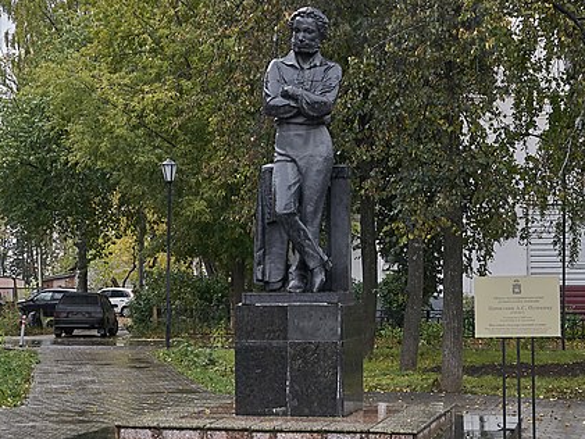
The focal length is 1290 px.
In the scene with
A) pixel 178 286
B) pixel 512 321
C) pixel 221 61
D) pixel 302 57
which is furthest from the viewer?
pixel 178 286

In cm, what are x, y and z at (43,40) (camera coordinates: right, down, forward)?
(-838, -602, 4349)

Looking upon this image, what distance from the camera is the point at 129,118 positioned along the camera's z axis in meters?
33.1

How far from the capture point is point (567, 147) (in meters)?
18.4

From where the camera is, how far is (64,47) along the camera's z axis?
41.1 metres

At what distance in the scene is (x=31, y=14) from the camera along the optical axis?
44143mm

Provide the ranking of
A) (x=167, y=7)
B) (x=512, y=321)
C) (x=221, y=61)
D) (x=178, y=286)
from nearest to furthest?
(x=512, y=321) → (x=221, y=61) → (x=167, y=7) → (x=178, y=286)

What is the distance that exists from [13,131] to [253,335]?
31.0 meters

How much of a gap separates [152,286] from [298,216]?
26278 millimetres

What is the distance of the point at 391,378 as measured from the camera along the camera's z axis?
19996 millimetres

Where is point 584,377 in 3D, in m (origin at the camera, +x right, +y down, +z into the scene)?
(4.50, 2.43, 19.76)

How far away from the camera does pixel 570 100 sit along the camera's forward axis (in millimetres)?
17953

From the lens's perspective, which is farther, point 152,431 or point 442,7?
point 442,7

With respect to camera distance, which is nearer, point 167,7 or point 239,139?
point 239,139

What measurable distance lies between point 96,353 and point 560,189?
44.7 ft

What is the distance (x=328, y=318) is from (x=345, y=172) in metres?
1.71

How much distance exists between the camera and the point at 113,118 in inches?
1304

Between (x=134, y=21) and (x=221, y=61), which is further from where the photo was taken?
(x=134, y=21)

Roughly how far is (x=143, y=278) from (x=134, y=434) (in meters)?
31.1

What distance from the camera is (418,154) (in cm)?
1724

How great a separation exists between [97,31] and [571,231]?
17397 mm

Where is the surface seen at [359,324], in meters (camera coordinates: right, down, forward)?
(0.66, 1.04, 12.76)

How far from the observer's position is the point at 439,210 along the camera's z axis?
1702 cm
